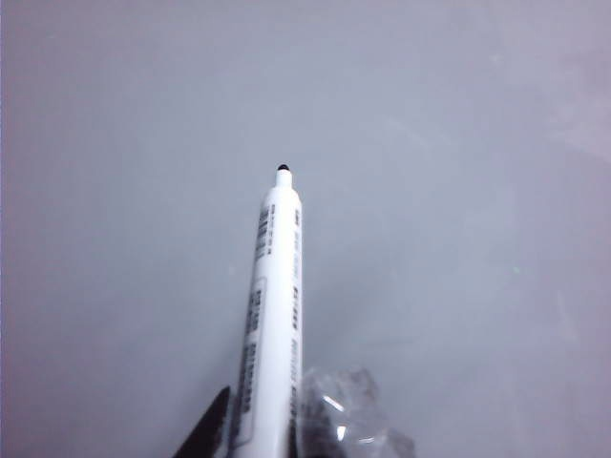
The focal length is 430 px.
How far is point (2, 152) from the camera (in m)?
0.348
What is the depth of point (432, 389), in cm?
29.7
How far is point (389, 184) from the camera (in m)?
0.273
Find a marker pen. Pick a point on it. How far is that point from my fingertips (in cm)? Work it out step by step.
Where the fingertips would meet: pixel (270, 396), depth ≈ 9.6 cm
Marker pen: pixel (270, 315), depth ≈ 10.2 cm
Forward = object depth − fingertip depth = 10.2 − 9.6 = 0.6 cm
Right of the fingertips ≈ -0.1 cm
Down from the fingertips ≈ -1.7 cm
Distance = √(forward² + right² + down²) = √(0.6² + (-0.1)² + (-1.7)²) = 1.8 cm
